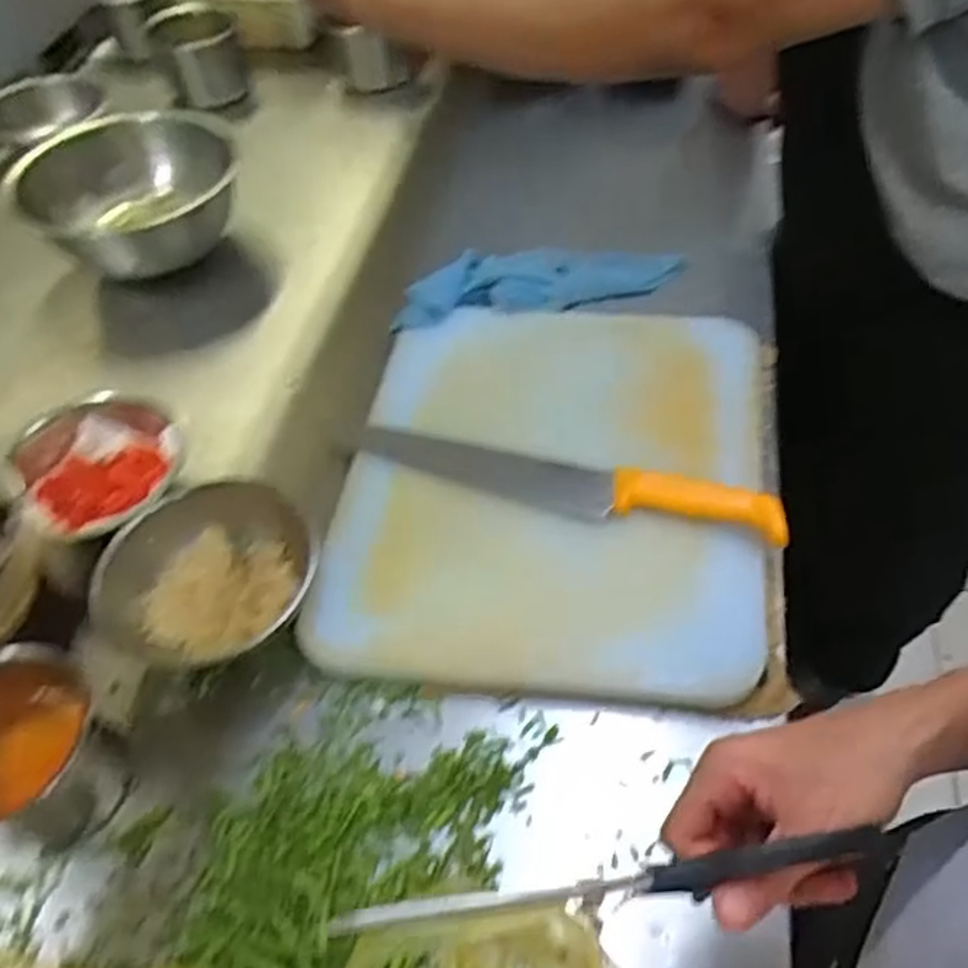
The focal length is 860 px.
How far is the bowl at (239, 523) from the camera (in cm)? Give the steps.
Edge pixels: (92, 573), (313, 573)
Actual span across the line of sight ≈ 16.8 cm
Span in the image = 313 − 92 = 221 px
Distance = focal length × actual span ÷ span in the image = 860 × 16.8 ÷ 221 = 65.4 cm
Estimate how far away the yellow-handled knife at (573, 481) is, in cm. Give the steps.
Edge pixels: (356, 451), (786, 521)
Actual span across the line of sight ≈ 35.2 cm
Span in the image = √((786 − 356)² + (521 − 451)²) = 436 px
Distance = focal length × actual span ÷ span in the image = 860 × 35.2 ÷ 436 = 69.4 cm
